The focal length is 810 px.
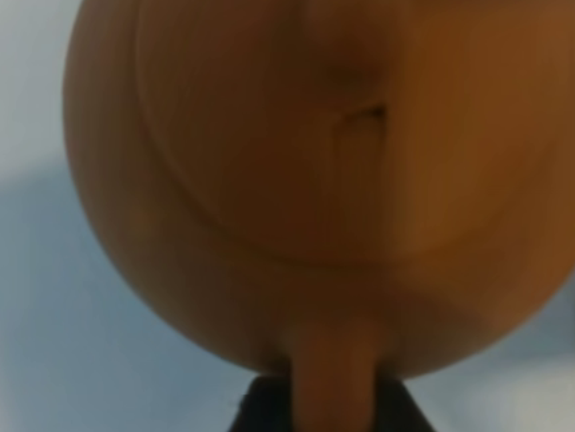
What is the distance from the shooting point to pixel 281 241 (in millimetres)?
99

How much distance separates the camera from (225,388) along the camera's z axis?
0.202 meters

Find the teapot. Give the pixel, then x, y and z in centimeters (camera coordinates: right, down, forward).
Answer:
[340, 121], at (0.6, -1.1, 9.7)

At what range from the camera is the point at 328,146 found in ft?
0.320

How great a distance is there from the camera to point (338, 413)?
93 millimetres

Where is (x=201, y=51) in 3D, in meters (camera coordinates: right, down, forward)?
(-0.011, -0.020, 0.100)

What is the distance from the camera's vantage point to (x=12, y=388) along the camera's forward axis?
0.707 ft

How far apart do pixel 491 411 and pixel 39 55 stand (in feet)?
0.475

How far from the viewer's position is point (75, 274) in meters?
0.213

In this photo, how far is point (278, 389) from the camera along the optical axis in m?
0.098

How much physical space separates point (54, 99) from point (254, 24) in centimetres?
13.0

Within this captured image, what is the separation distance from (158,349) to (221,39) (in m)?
0.123

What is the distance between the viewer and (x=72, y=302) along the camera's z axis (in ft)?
0.698

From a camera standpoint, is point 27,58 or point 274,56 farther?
point 27,58

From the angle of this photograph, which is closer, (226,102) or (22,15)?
(226,102)

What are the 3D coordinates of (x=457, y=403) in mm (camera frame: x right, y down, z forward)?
(40, 43, 189)

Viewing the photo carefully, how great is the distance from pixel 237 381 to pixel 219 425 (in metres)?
0.012
